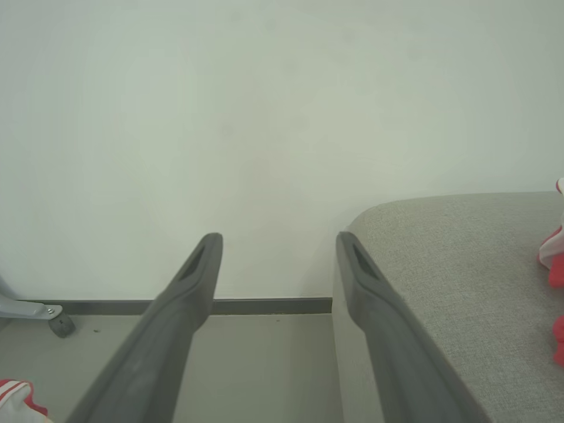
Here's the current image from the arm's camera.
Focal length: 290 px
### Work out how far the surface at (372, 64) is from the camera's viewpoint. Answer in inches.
17.4 inches

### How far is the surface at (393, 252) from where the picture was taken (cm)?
34.7 centimetres

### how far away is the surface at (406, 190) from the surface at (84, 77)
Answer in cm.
59.2 centimetres

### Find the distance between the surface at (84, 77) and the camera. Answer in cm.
49.1 centimetres

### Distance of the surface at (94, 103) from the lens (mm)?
511 millimetres

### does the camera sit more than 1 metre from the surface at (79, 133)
No

